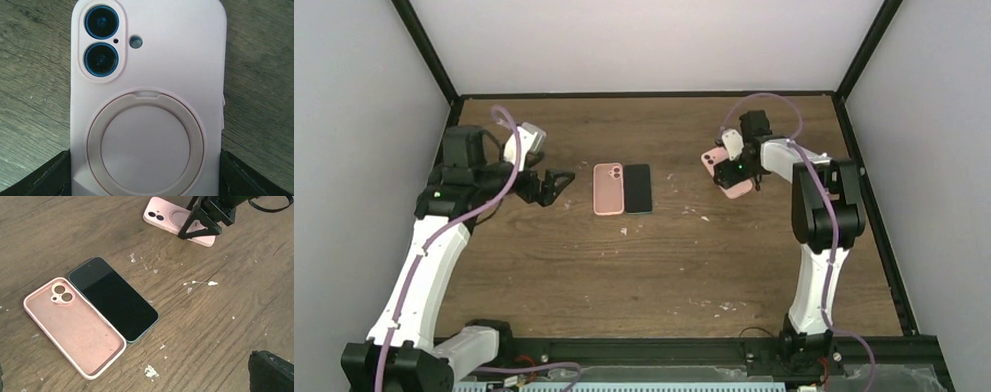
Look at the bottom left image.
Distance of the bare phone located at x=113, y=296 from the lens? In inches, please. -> About 16 inches.
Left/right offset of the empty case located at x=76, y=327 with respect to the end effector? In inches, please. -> 3 inches left.
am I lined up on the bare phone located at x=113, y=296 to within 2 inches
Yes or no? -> No.
